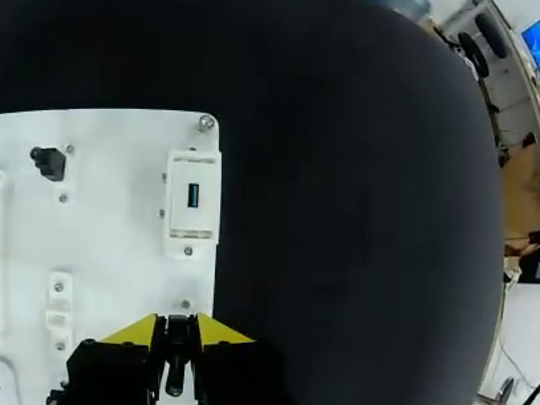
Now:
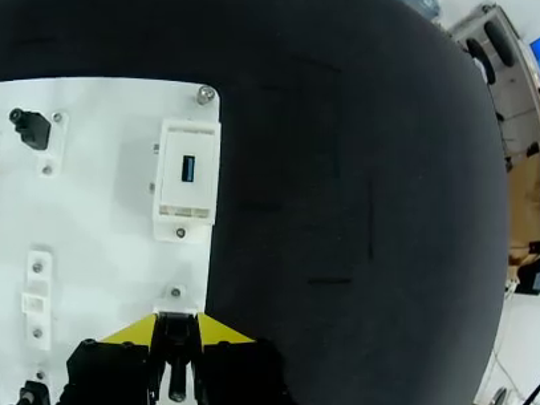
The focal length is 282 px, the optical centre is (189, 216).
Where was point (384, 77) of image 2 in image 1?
[374, 89]
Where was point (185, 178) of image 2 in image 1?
[190, 204]
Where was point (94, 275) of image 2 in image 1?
[112, 292]
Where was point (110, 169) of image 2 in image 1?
[122, 196]
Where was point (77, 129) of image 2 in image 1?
[89, 159]
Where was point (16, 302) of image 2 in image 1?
[39, 319]
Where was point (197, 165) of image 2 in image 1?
[201, 192]
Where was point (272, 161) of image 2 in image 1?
[269, 180]
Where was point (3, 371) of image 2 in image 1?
[28, 382]
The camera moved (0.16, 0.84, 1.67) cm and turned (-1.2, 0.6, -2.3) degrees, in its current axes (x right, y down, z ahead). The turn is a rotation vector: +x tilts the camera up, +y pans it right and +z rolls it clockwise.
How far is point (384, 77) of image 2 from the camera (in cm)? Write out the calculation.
In image 1: (374, 89)
Lens distortion: too large to triangulate
Depth by eye ≈ 17.5 cm
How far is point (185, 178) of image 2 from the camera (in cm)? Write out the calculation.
In image 1: (190, 204)
Lens distortion: small
Corrected for the turn = (190, 204) rotated by (1.2, -0.6, 2.3) degrees = (188, 198)
Disparity in y = 198 − 178 = 20 px
Pixels from centre = 198 − 216 = -18 px
Depth = (focal length × move down − pixels from centre × move ahead) ÷ disparity = (282 × 0.84 − (-18) × 1.67) ÷ 20 = (236.88 − (-30.06)) ÷ 20 = 266.94 ÷ 20 = 13.3 cm
